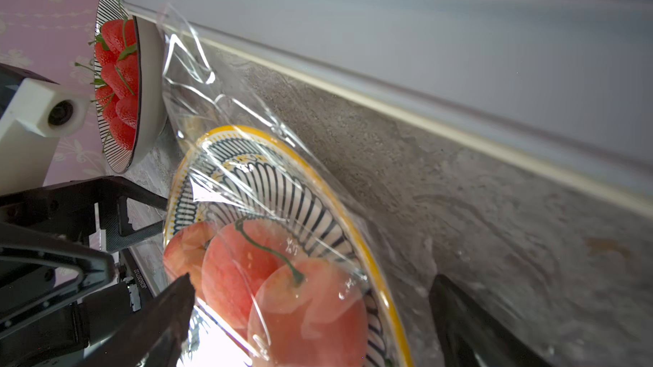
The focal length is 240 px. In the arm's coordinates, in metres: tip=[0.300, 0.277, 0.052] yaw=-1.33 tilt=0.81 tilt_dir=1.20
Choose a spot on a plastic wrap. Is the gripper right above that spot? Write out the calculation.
Plastic wrap: pixel (251, 321)
Where the gripper would land: (309, 289)
Gap right in the picture ≈ -0.016 m
Gap up in the picture ≈ -0.010 m
Picture right, in the arm's axes = (cos(yaw), sin(yaw)) = (cos(-1.33), sin(-1.33)) = (0.238, -0.971)
Picture up, in the arm's axes = (-sin(yaw), cos(yaw)) = (0.971, 0.238)
Move = gap right × picture right + gap up × picture up = -0.016 × (0.238, -0.971) + (-0.010) × (0.971, 0.238) = (-0.014, 0.013) m
Goal = tip + move = (0.300, 0.277) + (-0.014, 0.013) = (0.286, 0.290) m
Length of the move = √((-0.014)² + 0.013²) = 0.019 m
Lined up (within 0.02 m)? 0.019 < 0.02, so yes
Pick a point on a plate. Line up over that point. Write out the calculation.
Plate: pixel (292, 190)
Where the gripper would land: (309, 289)
Gap right in the picture ≈ -0.030 m
Gap up in the picture ≈ 0.030 m
Picture right, in the arm's axes = (cos(yaw), sin(yaw)) = (cos(-1.33), sin(-1.33)) = (0.238, -0.971)
Picture up, in the arm's axes = (-sin(yaw), cos(yaw)) = (0.971, 0.238)
Move = gap right × picture right + gap up × picture up = -0.030 × (0.238, -0.971) + 0.030 × (0.971, 0.238) = (0.022, 0.036) m
Goal = tip + move = (0.300, 0.277) + (0.022, 0.036) = (0.322, 0.313) m
Length of the move = √(0.022² + 0.036²) = 0.042 m
Already lined up (within 0.02 m)? 0.042 ≥ 0.02, so no
